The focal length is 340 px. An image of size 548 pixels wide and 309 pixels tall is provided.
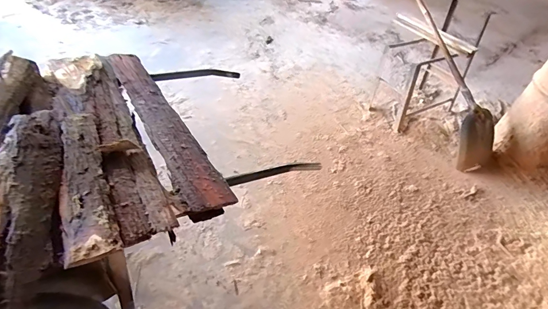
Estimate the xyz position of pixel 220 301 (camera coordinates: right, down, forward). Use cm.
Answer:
(-23.2, 64.1, 148.9)

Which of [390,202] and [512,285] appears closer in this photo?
[512,285]

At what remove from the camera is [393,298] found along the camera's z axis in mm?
1488

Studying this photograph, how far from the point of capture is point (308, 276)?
1.540 meters

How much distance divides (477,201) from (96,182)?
1.913 m

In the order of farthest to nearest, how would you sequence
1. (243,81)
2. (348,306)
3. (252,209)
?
(243,81)
(252,209)
(348,306)

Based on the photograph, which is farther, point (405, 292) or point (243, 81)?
point (243, 81)

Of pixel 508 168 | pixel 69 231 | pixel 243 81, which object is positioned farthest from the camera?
pixel 243 81

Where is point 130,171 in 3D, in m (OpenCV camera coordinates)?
(-0.409, 0.049, 0.970)

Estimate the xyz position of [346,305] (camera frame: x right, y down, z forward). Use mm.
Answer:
(314, 655, 1482)

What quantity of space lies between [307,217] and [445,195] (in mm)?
816

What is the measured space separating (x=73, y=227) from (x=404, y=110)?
6.717ft

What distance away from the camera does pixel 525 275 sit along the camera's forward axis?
1.577 meters

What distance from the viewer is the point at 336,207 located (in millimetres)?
1847

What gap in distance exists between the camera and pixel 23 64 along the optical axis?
50.19 inches

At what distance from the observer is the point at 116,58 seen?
1.508m

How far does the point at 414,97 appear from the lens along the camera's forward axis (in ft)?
8.503

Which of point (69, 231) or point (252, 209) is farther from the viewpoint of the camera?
point (252, 209)

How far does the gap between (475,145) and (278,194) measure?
1.221 metres

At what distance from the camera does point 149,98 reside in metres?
1.310

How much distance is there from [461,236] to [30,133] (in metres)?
1.871

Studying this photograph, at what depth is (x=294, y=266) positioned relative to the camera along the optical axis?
5.186 feet

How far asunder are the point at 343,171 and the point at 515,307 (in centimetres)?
100.6
